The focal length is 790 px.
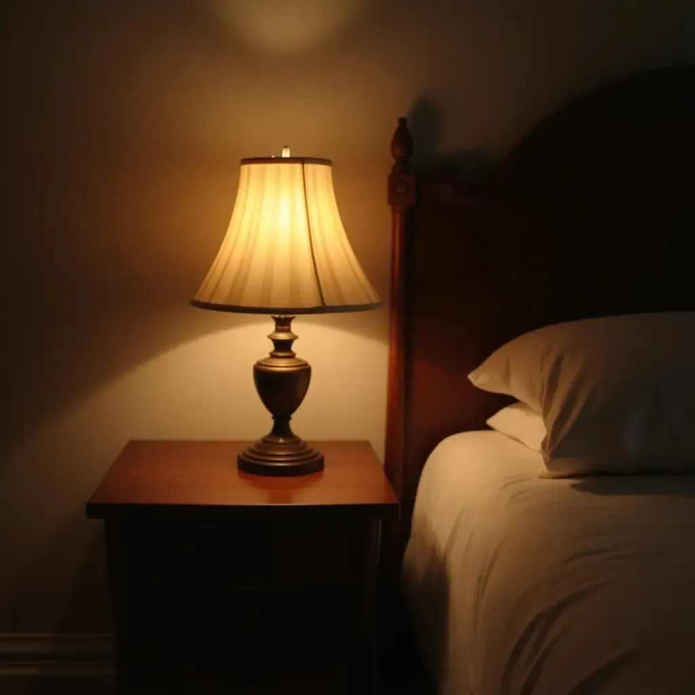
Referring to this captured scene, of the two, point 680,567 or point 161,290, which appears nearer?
point 680,567

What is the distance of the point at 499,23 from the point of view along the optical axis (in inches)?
62.7

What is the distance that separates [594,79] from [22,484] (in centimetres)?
147

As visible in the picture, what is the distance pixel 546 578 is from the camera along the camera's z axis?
994 millimetres

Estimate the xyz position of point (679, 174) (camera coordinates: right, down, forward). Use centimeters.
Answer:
(67, -35, 160)

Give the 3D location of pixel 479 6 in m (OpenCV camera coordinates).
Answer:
(0.27, -0.69, 1.59)

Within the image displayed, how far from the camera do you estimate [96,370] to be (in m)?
1.66

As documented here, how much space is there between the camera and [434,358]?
163cm

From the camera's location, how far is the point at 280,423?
1.45 metres

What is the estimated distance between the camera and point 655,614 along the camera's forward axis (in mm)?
827

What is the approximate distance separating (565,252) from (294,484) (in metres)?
0.72

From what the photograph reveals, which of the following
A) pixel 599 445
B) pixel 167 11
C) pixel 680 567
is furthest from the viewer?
pixel 167 11

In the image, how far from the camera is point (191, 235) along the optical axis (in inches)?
63.8

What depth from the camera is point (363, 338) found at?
167 centimetres

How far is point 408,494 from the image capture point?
166 centimetres

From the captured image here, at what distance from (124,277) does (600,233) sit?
978mm

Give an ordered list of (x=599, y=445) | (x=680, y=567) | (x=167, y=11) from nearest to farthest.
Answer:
(x=680, y=567) → (x=599, y=445) → (x=167, y=11)

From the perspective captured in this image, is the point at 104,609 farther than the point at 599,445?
Yes

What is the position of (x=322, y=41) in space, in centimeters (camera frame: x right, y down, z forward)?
(-5, -61, 158)

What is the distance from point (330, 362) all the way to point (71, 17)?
0.85m

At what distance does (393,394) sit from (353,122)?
0.56 metres

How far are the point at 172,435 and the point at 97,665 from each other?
0.54m
